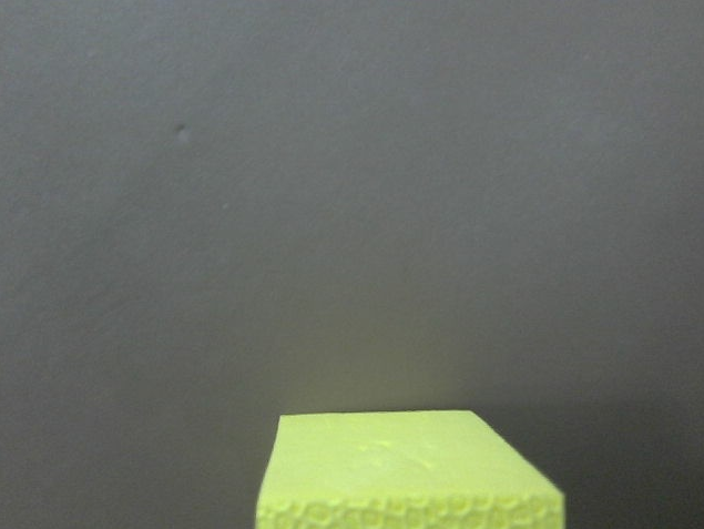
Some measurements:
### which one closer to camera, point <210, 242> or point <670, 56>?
point <210, 242>

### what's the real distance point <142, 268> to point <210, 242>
approximately 2.1 cm

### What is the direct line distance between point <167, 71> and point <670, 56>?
approximately 16.9 cm

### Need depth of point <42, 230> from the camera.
approximately 14.9 cm

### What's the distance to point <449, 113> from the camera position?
approximately 16.7 cm

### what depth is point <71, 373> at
approximately 14.9 cm

